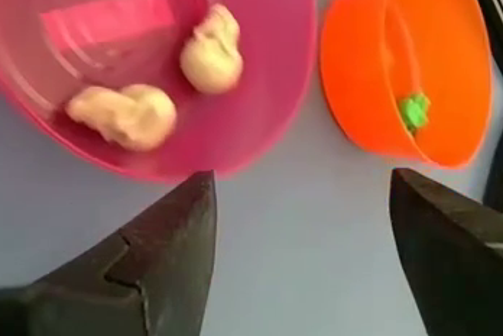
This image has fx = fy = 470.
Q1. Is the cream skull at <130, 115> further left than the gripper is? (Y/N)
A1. Y

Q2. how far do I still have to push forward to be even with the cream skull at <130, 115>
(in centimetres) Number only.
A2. 4.6

